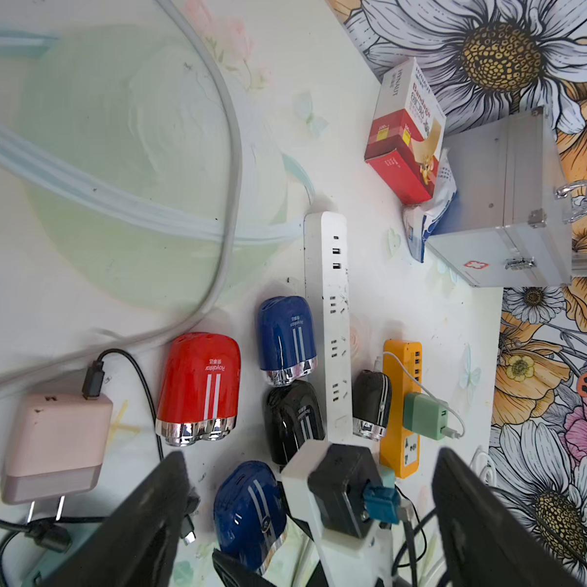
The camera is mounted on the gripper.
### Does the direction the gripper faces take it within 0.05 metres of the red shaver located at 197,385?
no

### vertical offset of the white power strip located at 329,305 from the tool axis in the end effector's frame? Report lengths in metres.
down 0.076 metres

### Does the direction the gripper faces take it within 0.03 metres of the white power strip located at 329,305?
no

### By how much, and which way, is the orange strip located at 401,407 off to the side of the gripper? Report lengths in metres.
right 0.109 metres

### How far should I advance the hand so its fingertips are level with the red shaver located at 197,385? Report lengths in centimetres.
10.4 centimetres

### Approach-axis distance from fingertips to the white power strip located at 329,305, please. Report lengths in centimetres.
21.9 centimetres

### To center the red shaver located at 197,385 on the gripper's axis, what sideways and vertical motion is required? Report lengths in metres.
left 0.077 metres and down 0.067 metres

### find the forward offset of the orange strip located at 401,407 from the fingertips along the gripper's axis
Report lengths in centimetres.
23.9 centimetres

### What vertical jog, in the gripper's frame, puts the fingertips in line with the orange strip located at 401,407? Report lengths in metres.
down 0.226 metres

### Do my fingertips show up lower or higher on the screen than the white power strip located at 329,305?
lower

